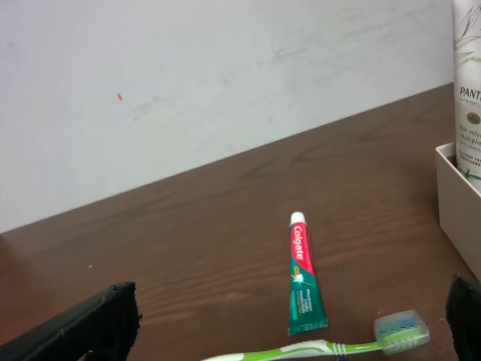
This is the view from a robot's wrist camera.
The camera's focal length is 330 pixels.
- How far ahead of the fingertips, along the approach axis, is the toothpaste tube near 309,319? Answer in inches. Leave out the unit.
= 4.9
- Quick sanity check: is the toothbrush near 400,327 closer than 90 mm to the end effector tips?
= No
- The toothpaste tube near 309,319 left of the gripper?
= No
